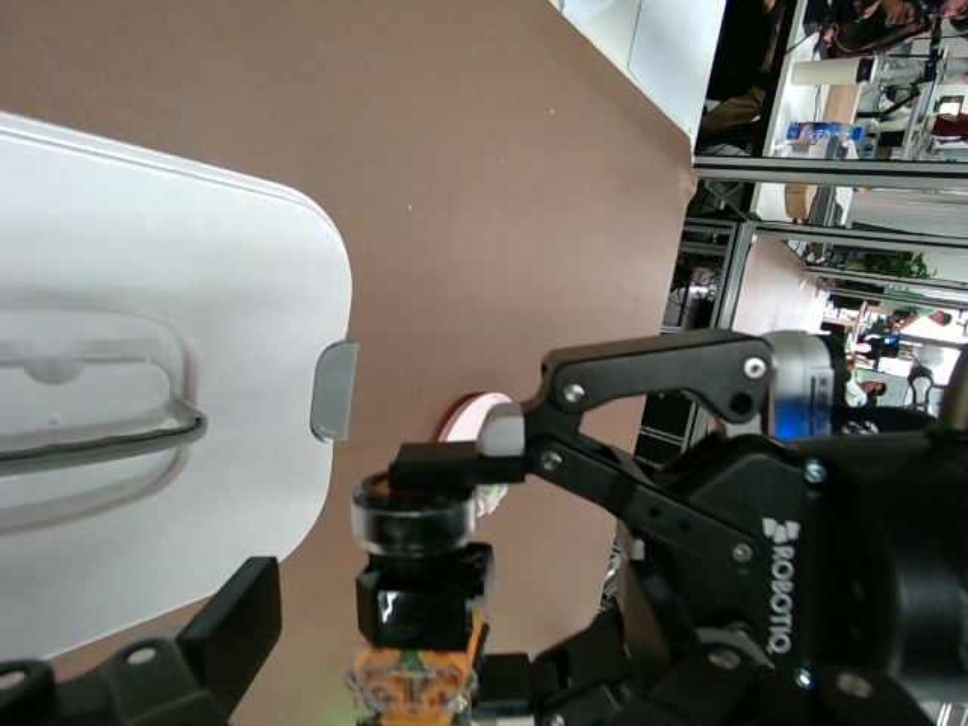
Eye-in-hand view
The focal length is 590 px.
- the switch at (424, 583) fingertip range (m): 0.01
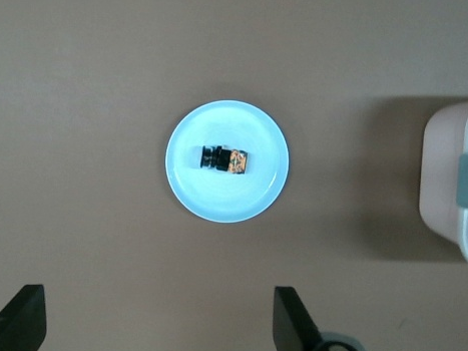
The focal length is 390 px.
- the switch at (224, 159) fingertip range (m): 0.42
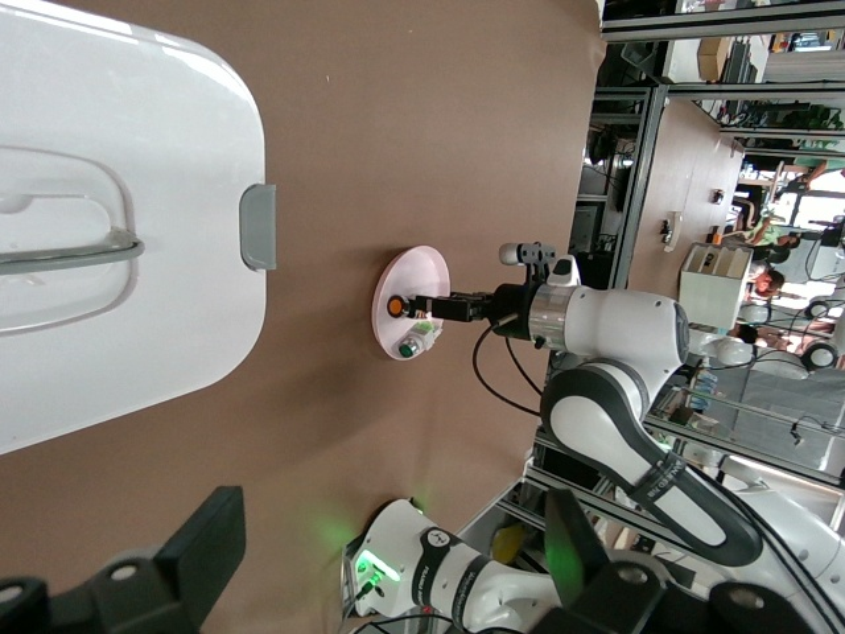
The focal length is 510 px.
- the box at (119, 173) fingertip range (m): 0.27
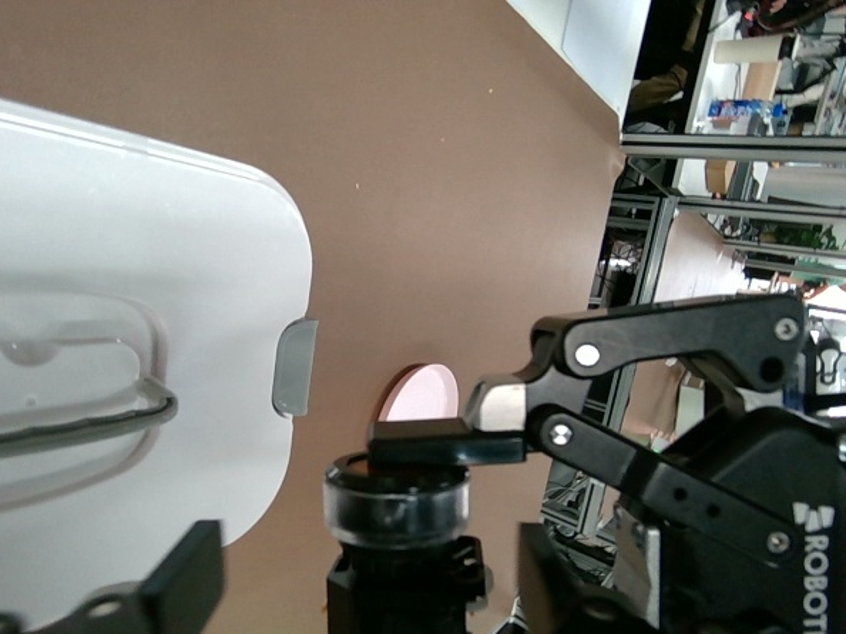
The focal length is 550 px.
- the switch at (396, 572) fingertip range (m): 0.03
